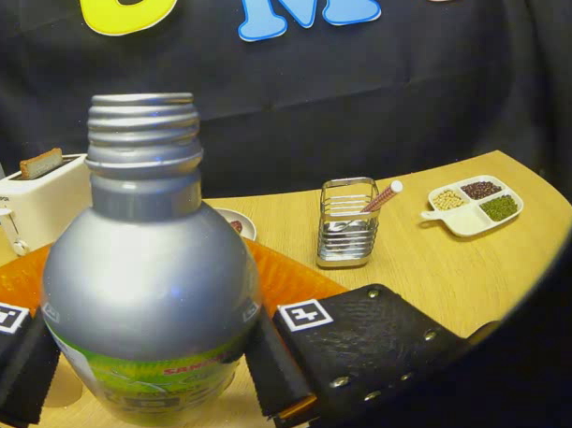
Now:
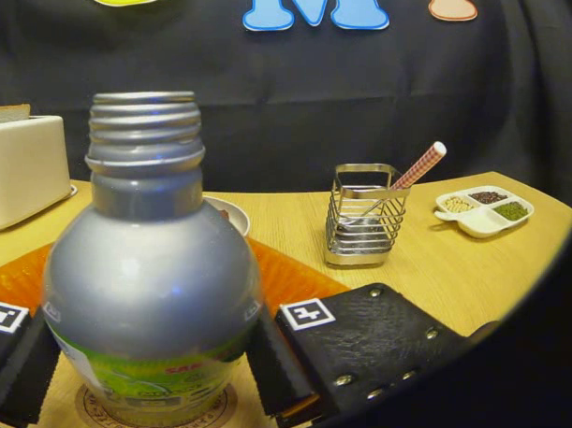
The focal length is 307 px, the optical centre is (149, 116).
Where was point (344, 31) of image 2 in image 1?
[337, 28]
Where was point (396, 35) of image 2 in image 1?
[390, 24]
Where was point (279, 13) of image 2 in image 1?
[272, 20]
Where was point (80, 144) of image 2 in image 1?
hidden
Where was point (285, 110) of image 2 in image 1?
[291, 114]
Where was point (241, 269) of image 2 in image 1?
on the gripper
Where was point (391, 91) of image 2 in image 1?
[391, 82]
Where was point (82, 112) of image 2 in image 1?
hidden
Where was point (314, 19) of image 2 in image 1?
[306, 20]
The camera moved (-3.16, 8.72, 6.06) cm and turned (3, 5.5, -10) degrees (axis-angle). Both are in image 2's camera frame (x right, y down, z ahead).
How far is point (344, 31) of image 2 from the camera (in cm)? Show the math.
In image 1: (337, 28)
Lens distortion: too large to triangulate
Depth ≈ 51.1 cm
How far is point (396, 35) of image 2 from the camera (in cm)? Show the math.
In image 1: (390, 24)
Lens distortion: too large to triangulate
Depth ≈ 46.7 cm
